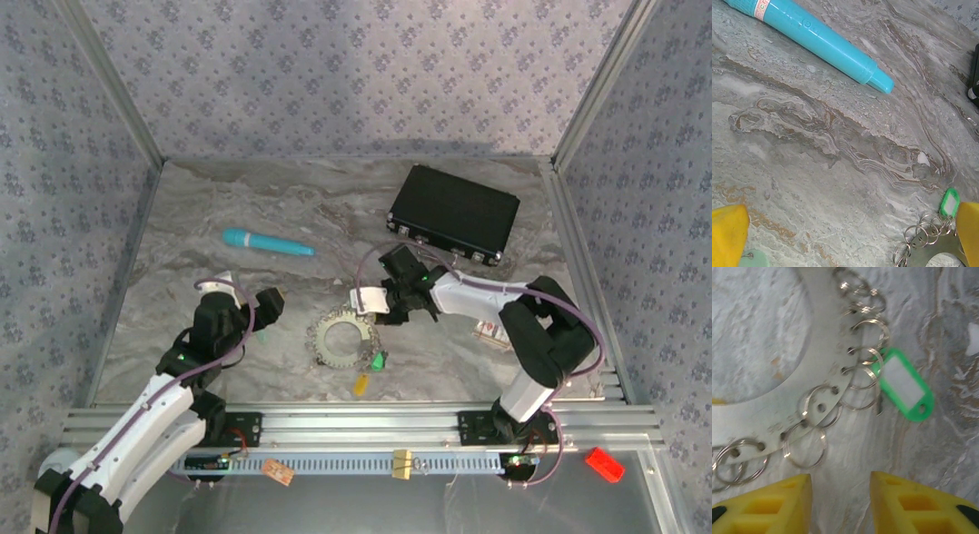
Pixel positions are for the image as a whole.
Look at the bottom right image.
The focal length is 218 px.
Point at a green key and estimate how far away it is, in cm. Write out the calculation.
Position in the image: (905, 390)
Opposite edges: (883, 361), (929, 415)
Size in pixels = sqrt((929 - 883)**2 + (415 - 361)**2) = 71 px
Physical size ~ 4.3 cm
Distance from the camera = focal length * physical size / size in pixels = 218 * 4.3 / 71 = 13.2 cm
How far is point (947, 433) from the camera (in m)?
0.133
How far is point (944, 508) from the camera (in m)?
0.062
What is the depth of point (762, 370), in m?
0.107
